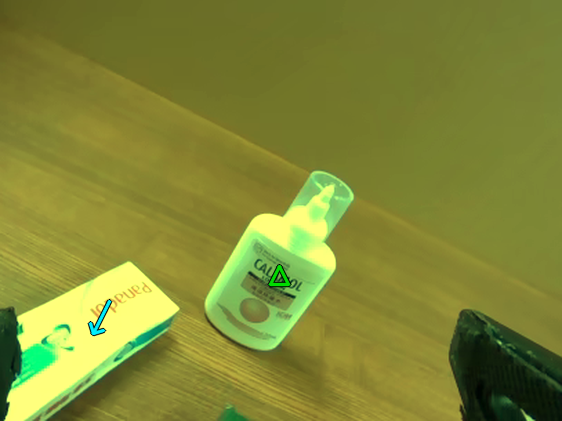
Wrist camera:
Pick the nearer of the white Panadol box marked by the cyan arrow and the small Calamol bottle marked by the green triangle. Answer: white Panadol box
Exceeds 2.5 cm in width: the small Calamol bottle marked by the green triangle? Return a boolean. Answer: true
